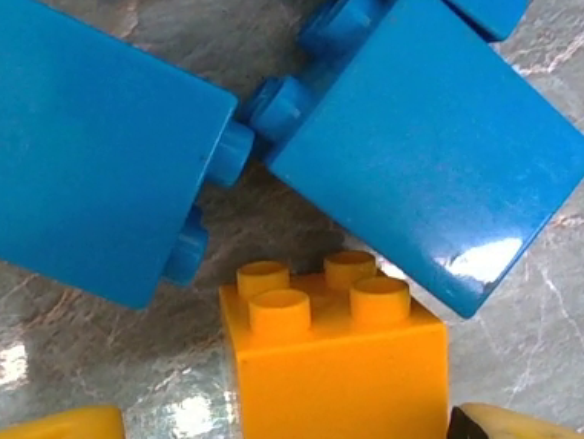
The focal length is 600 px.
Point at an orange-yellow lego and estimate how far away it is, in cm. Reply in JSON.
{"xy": [339, 356], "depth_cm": 8.6}
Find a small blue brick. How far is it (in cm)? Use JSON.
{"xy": [40, 143], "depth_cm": 7.4}
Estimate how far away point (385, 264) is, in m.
0.117
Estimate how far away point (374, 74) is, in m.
0.080
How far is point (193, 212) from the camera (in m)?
0.093
